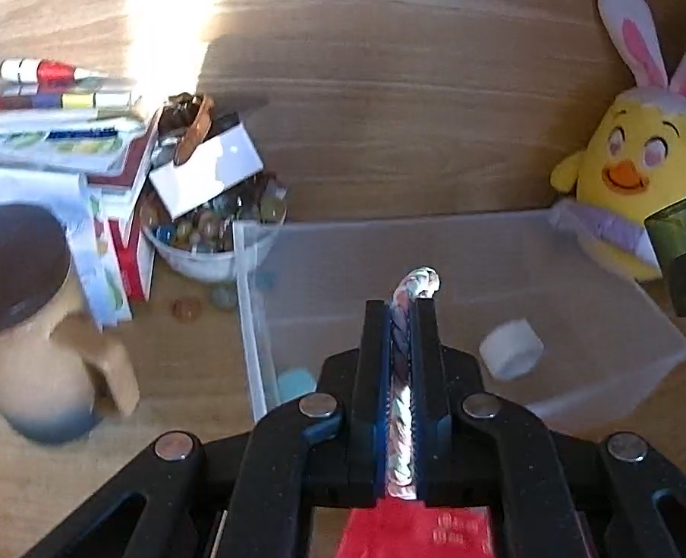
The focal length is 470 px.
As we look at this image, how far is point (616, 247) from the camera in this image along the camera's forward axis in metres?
0.34

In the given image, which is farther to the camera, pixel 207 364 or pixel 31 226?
pixel 207 364

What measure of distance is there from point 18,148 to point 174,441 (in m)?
0.22

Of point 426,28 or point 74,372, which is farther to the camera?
point 426,28

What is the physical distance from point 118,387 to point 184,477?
0.495 ft

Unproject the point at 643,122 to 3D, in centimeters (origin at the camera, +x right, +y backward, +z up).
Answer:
(25.7, -32.1, 12.6)

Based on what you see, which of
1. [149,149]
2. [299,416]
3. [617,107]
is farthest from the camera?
[617,107]

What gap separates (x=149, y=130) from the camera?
0.29m

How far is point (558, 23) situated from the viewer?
1.095ft

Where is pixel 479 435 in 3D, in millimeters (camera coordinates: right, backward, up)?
(23, -77, -28)

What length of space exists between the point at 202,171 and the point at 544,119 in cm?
32.1

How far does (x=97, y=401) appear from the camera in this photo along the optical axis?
230mm

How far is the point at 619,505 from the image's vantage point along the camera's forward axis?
0.06 m

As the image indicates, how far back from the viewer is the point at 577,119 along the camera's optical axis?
1.340 ft

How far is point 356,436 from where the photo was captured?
3.18 inches

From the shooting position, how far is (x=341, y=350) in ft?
1.03

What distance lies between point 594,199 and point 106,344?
389 millimetres
